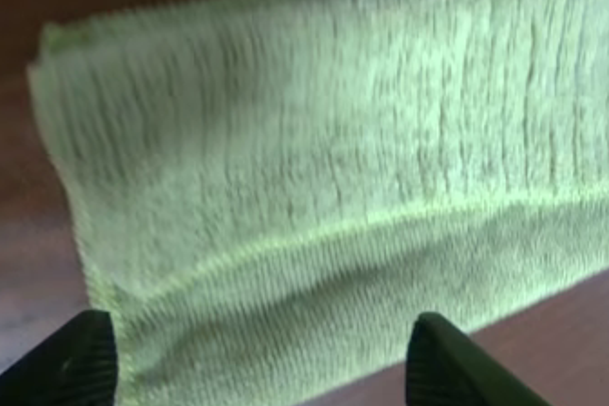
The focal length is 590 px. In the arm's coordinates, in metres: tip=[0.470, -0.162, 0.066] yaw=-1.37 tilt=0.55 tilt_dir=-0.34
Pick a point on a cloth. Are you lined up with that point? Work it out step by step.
Cloth: at (379, 140)
Spot straight below the gripper: (180, 266)
Error right in the image ≈ 0.058 m
Error up in the image ≈ 0.033 m
Image right, in the arm's axes = (cos(yaw), sin(yaw)) = (cos(-1.37), sin(-1.37)) = (0.199, -0.980)
Image up, in the arm's axes = (-sin(yaw), cos(yaw)) = (0.980, 0.199)
Move = error right × image right + error up × image up = 0.058 × (0.199, -0.980) + 0.033 × (0.980, 0.199) = (0.044, -0.050) m
New position = tip + move = (0.470, -0.162) + (0.044, -0.050) = (0.514, -0.212) m
Length of the move = √(0.044² + (-0.050)²) = 0.067 m
Lined up (within 0.02 m)? 0.067 ≥ 0.02, so no
